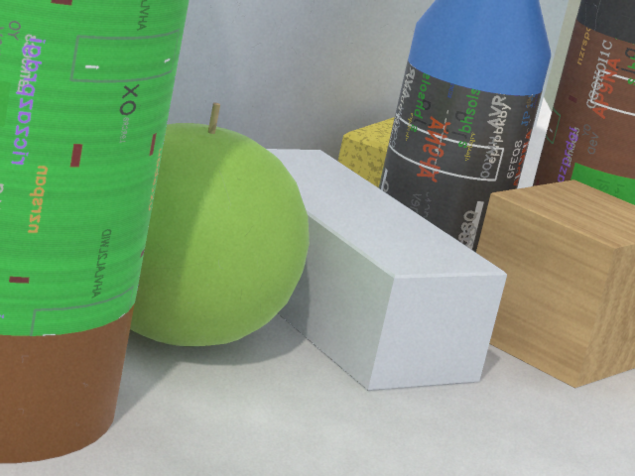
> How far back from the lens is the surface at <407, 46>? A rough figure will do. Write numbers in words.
Seven hundred seventy-eight millimetres
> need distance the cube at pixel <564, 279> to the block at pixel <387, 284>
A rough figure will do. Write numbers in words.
Eighty-two millimetres
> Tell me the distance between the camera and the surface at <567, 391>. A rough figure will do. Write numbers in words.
Five hundred eighty-eight millimetres
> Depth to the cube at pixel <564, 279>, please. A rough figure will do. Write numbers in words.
Five hundred eighty-nine millimetres
